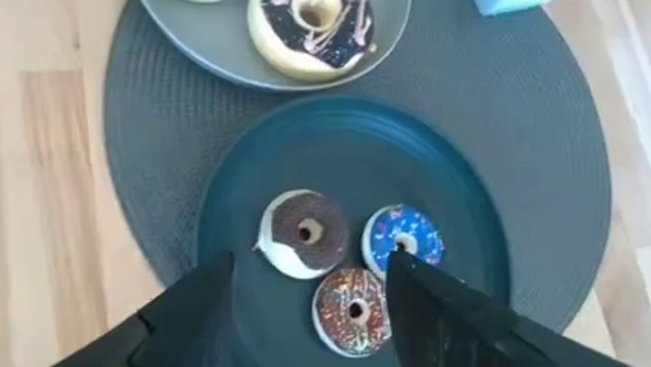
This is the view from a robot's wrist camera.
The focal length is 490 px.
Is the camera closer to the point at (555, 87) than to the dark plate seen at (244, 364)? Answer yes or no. No
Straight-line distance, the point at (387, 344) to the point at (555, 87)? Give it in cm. 24.9 centimetres
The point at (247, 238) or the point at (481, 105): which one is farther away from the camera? The point at (481, 105)
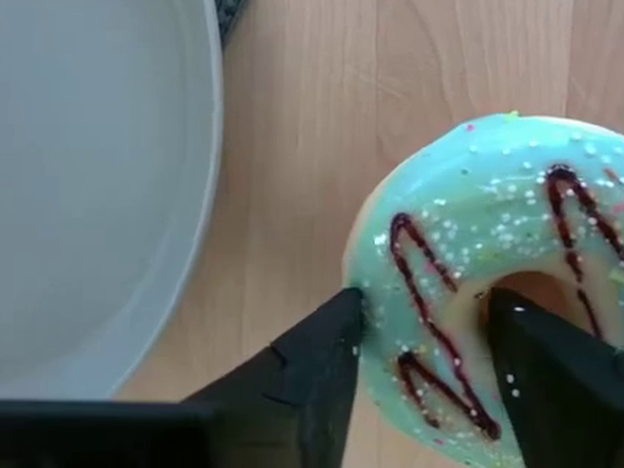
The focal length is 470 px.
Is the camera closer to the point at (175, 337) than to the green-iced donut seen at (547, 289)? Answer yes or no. No
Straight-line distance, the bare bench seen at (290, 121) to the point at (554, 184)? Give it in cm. 5.8 centimetres
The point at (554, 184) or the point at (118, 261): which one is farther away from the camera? The point at (118, 261)
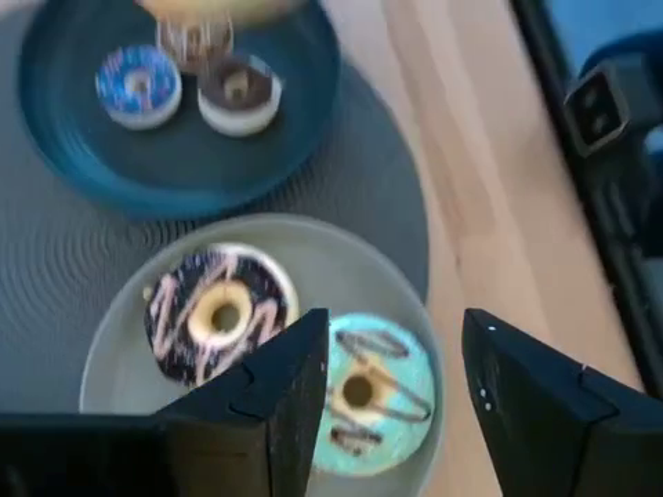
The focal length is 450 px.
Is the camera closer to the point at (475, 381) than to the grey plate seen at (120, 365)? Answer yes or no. Yes
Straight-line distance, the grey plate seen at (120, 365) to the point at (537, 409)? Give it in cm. 22.8 centimetres
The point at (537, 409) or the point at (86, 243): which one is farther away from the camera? The point at (86, 243)
